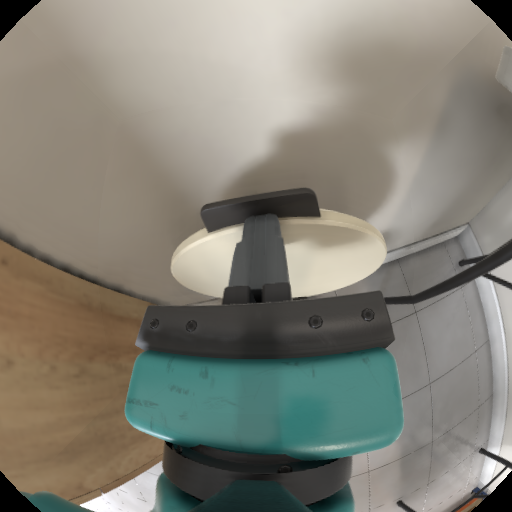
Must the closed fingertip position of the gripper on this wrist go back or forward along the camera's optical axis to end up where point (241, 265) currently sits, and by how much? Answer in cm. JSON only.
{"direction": "back", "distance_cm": 3.9}

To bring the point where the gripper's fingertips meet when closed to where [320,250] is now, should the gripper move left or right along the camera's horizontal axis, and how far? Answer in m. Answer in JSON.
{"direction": "right", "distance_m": 0.047}

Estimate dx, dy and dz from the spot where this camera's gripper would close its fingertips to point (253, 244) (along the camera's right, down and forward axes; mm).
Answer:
(-8, 6, -30)

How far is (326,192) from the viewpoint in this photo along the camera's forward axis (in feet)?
0.837

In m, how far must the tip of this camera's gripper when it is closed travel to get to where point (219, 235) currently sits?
0.031

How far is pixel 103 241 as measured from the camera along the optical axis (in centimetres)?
24.3

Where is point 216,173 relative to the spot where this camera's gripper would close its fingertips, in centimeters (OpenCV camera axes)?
(-4.7, -7.4, 6.3)

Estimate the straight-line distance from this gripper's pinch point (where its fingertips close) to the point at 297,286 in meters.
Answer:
0.154

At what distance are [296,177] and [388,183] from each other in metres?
0.162

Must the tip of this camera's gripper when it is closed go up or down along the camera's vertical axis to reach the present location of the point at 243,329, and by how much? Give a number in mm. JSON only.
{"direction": "down", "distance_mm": 36}

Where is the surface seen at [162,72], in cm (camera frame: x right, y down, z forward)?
(-6.5, -12.8, 8.8)

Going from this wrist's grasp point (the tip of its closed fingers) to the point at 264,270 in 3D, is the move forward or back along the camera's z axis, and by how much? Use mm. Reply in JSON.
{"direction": "back", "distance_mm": 44}

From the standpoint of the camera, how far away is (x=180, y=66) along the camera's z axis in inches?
3.47

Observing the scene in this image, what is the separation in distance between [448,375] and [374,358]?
2.981 ft

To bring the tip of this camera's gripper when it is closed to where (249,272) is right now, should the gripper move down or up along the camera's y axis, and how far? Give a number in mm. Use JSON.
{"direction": "down", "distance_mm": 19}

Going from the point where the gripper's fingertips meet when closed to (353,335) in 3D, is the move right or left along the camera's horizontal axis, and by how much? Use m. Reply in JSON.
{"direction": "right", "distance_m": 0.023}

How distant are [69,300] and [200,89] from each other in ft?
1.277

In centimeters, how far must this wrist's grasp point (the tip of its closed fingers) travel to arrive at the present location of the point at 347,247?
7.5

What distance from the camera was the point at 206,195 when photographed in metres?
0.220

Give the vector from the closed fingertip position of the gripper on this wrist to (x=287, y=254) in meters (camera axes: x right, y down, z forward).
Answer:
(0.020, 0.010, 0.035)
